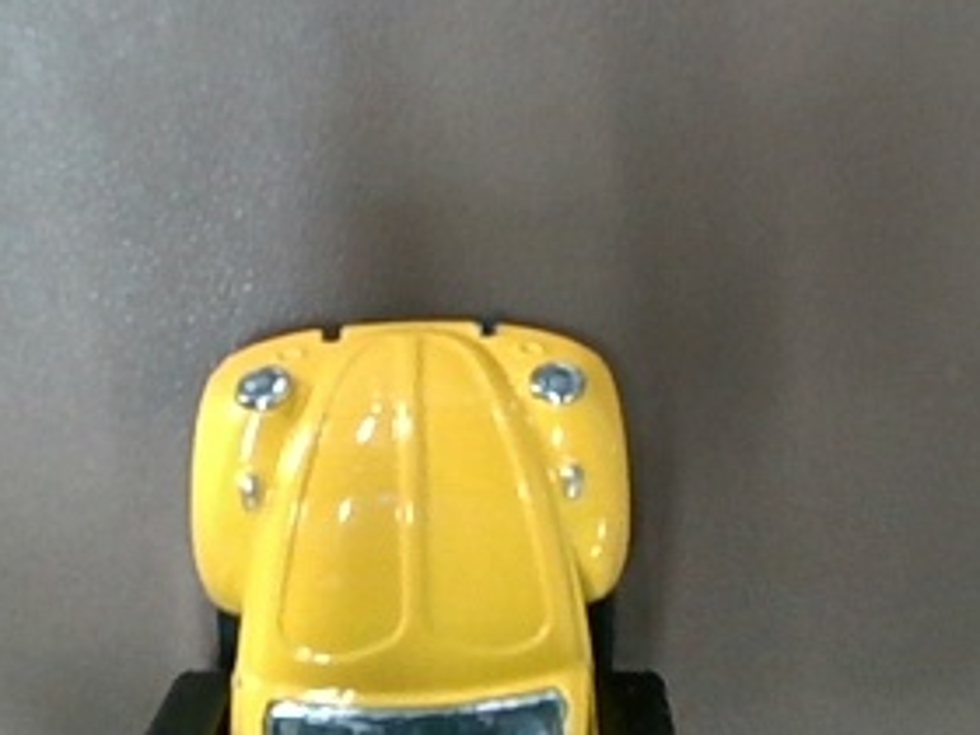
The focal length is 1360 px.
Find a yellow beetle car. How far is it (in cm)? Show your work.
Location: (407, 481)
Edge pixels: (232, 689), (593, 689)
Size in the image = 593 − 232 = 361 px
Actual size ≈ 3.5 cm
Distance from the camera = focal length × actual size ÷ size in the image = 1360 × 3.5 ÷ 361 = 13.2 cm
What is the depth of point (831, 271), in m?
0.159
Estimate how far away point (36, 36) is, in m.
0.150
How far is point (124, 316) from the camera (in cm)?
15.4
